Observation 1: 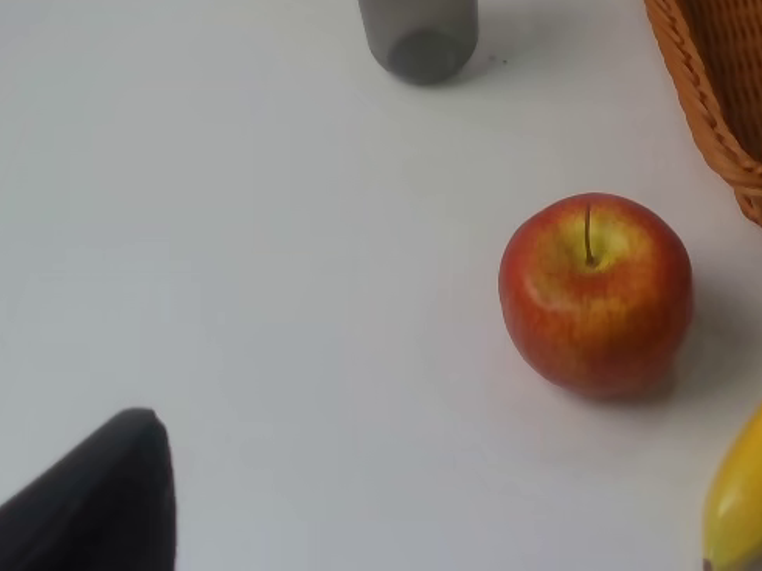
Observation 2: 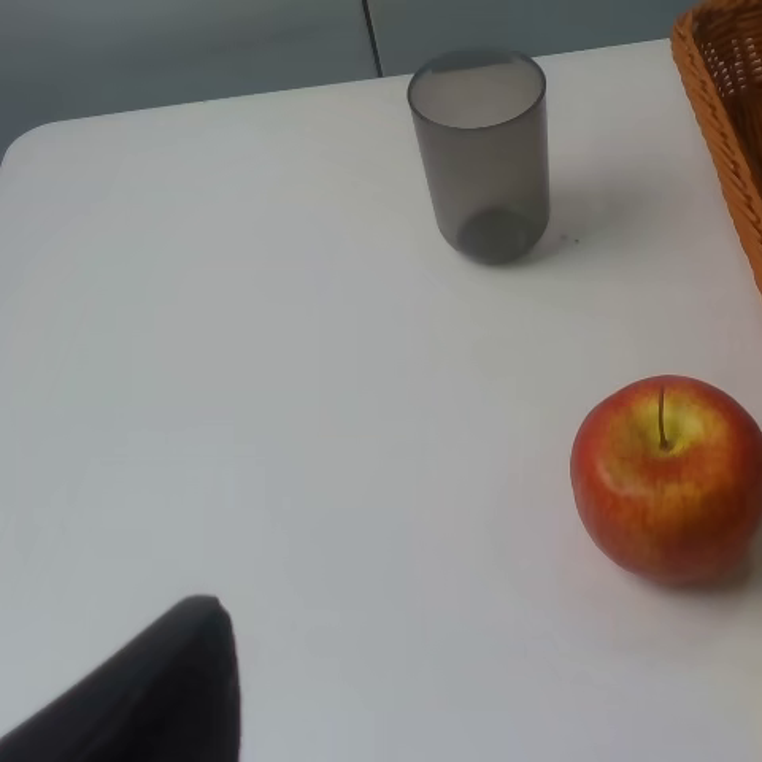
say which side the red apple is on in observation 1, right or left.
right
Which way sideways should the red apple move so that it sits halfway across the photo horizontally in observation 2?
left
